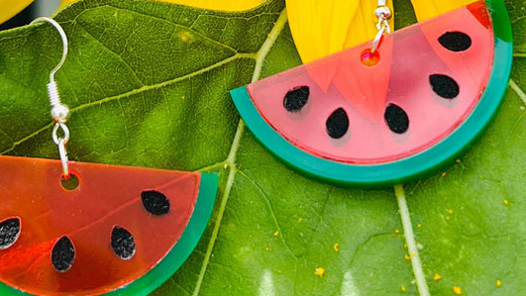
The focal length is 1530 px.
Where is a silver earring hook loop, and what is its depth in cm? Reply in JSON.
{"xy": [55, 99], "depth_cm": 22.8}
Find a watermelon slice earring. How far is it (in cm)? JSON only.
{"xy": [59, 223], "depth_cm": 22.7}
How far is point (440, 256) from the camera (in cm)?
22.9
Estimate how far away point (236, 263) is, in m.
0.229
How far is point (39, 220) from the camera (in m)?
0.226
